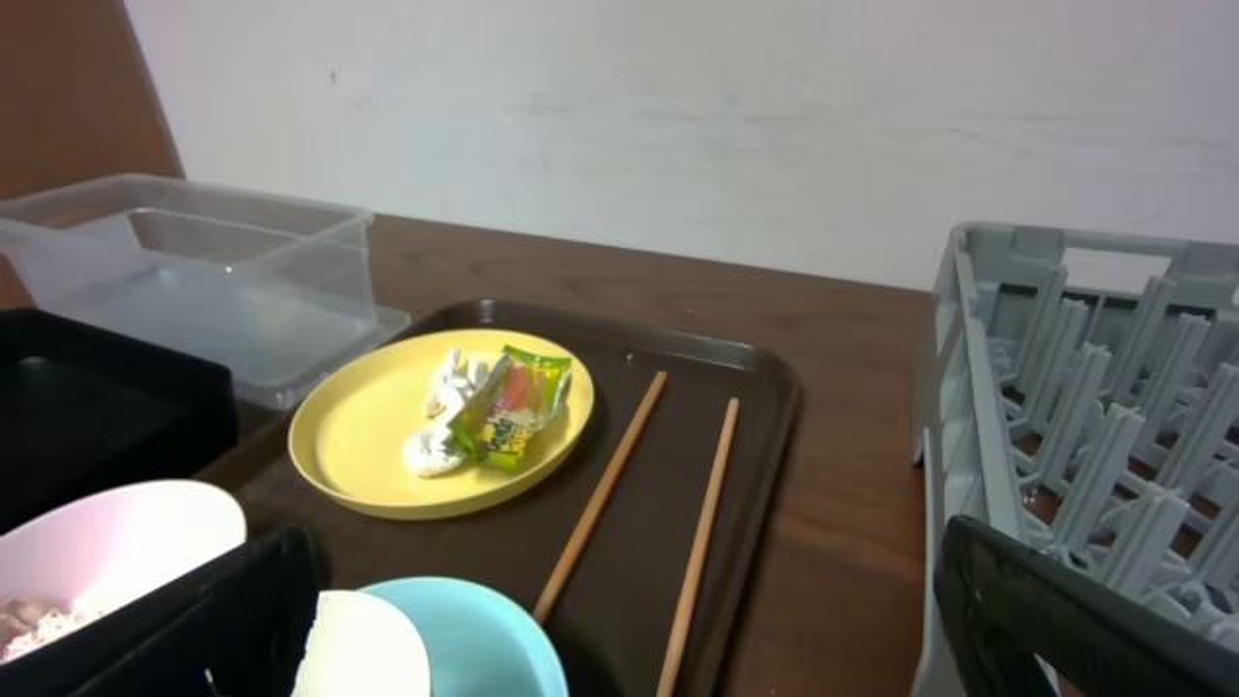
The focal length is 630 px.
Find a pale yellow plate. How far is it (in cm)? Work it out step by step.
Pixel: (359, 417)
Edges: (292, 450), (593, 399)
Size in pixels = √((593 - 292)² + (450 - 399)²) = 305 px
True size ≈ 18.1 cm
Depth = focal length × true size / size in pixels = 630 × 18.1 / 305 = 37.4 cm
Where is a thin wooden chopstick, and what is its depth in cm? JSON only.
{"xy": [595, 504], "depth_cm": 33.7}
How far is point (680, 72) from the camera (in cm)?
57.2
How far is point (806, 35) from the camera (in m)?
0.517
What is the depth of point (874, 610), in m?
0.283
